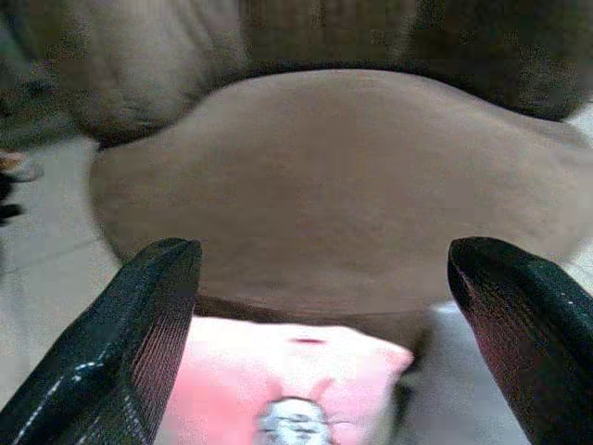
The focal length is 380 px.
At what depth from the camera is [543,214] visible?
1.433 feet

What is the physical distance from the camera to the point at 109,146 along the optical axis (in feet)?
1.790

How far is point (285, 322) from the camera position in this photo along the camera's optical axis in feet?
1.204

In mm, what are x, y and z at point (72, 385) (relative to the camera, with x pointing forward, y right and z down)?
(54, -32, 24)

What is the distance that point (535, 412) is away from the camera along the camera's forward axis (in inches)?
2.80

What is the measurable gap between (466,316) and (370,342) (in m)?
0.282

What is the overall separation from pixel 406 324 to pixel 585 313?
326 mm

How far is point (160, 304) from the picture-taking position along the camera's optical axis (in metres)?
0.072

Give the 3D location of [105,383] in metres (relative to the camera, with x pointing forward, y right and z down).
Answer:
(0.056, -0.029, 0.025)

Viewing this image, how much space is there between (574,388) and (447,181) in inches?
16.54

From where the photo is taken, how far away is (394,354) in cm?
35.7

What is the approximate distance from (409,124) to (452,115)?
0.292 ft

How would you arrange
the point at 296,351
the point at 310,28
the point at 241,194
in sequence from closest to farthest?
1. the point at 296,351
2. the point at 241,194
3. the point at 310,28

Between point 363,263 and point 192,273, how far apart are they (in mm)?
304

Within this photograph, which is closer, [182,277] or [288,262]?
[182,277]

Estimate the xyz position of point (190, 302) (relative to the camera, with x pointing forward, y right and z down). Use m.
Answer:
(0.096, -0.027, 0.022)

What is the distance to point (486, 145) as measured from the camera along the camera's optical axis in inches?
19.97

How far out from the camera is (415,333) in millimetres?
372

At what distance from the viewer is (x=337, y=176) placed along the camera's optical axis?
1.454 feet

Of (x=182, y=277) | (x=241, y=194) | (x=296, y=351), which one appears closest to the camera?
(x=182, y=277)

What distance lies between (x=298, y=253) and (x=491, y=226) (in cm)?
21.9

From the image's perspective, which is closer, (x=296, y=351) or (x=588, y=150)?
(x=296, y=351)
